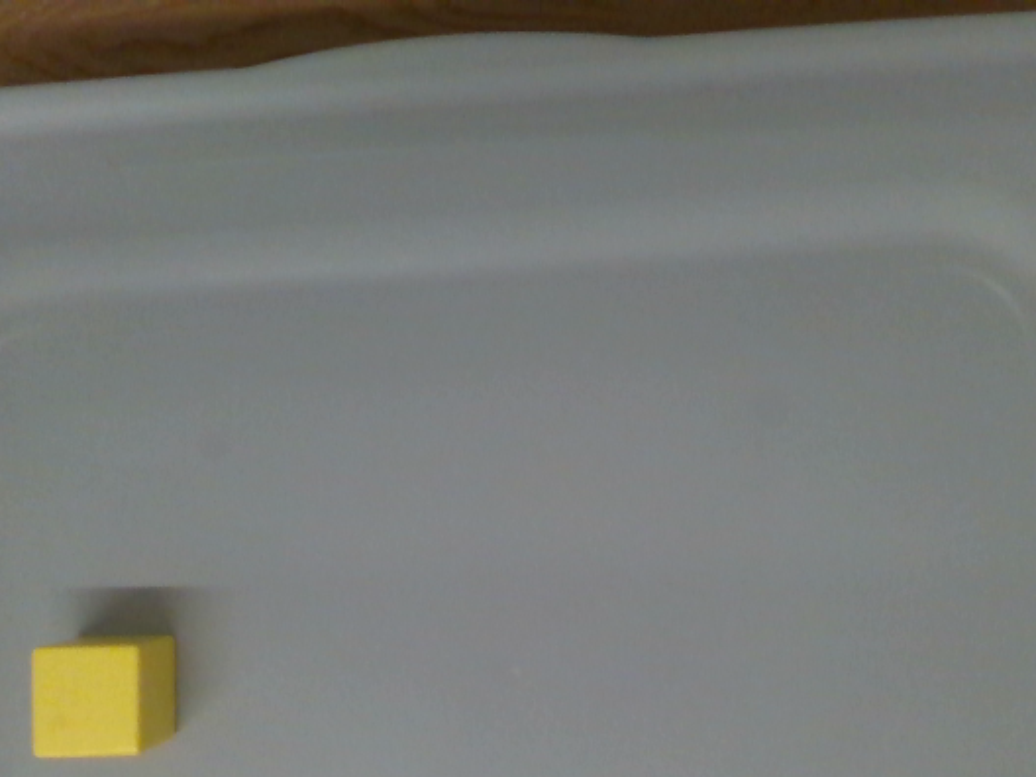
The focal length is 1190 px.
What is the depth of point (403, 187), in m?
0.512
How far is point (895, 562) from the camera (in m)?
0.513
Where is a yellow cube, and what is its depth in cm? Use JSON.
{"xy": [104, 691], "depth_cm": 47.8}
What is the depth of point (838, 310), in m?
0.517
